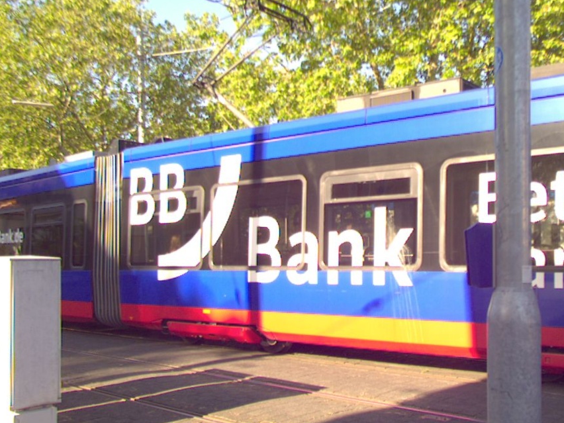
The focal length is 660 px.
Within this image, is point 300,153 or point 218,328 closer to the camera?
point 300,153

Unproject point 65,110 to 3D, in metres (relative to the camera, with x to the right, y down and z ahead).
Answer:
(-9.98, -4.49, 32.06)

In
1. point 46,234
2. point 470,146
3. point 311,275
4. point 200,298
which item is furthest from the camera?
point 46,234

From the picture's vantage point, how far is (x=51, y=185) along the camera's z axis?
44.4ft

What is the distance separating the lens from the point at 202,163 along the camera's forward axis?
10.3 m

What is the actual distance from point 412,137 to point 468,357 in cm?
261

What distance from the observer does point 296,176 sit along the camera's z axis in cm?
907

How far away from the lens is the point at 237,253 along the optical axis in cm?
977

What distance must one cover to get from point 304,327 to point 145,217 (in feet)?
12.1

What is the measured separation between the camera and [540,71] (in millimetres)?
1848

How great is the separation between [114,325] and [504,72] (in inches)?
429

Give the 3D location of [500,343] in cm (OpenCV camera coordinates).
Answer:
(239, 140, 699)

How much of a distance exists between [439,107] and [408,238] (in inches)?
60.7

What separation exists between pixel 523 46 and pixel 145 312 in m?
9.86

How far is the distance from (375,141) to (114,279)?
19.1 feet

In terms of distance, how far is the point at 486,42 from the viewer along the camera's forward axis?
5.93 ft

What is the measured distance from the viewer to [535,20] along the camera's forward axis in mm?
1868

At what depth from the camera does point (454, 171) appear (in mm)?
7495

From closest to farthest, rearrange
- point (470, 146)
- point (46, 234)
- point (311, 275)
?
point (470, 146) → point (311, 275) → point (46, 234)

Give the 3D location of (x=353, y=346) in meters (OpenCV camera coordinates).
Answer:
(0.93, 1.70, 8.41)

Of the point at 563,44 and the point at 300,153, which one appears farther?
the point at 300,153

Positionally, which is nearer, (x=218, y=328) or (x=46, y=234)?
(x=218, y=328)

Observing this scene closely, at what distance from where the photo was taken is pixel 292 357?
9507 millimetres
